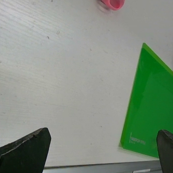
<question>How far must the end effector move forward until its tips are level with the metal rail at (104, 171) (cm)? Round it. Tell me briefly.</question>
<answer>About 7 cm, forward only.</answer>
